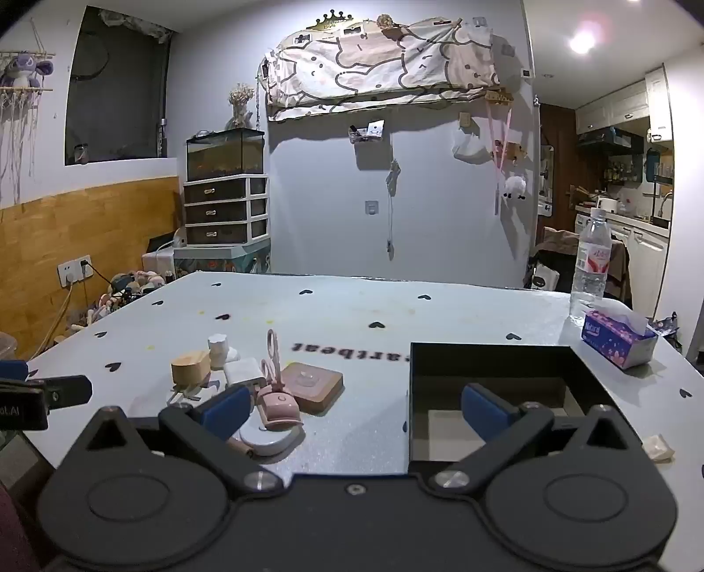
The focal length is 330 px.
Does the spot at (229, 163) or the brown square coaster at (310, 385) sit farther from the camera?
The spot at (229, 163) is farther.
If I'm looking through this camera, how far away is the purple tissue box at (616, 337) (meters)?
Its depth is about 0.377 m.
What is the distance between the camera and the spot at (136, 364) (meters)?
Approximately 0.406 m.
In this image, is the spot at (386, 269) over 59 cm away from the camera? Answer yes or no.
yes
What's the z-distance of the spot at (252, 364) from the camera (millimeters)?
It's 377 mm away.
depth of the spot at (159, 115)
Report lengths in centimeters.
That's 126.8 cm.
